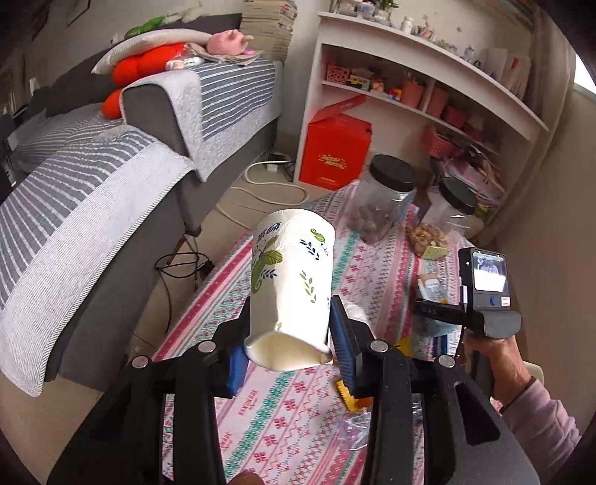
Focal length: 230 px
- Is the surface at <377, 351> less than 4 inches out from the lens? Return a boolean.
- True
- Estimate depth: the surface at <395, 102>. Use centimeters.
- The camera is 82.7 centimeters from the surface at <395, 102>.
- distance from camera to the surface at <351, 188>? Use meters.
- Its depth is about 0.583 meters.
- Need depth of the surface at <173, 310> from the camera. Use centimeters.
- 56.2 centimeters from the camera.
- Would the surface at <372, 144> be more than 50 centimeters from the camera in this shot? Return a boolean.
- True
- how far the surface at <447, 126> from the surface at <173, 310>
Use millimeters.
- Roughly 1345 millimeters.
